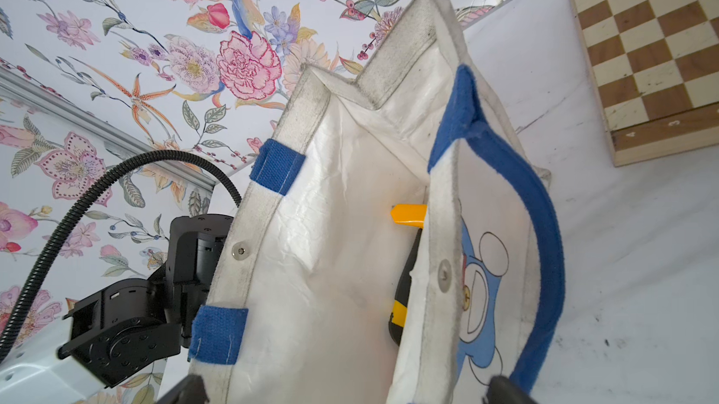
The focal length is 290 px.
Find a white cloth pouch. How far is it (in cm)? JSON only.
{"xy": [279, 336], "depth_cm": 24.3}
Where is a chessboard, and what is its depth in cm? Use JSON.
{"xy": [675, 39], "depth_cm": 25.8}
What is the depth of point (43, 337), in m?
0.25
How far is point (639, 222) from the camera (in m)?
0.26
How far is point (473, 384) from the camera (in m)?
0.25
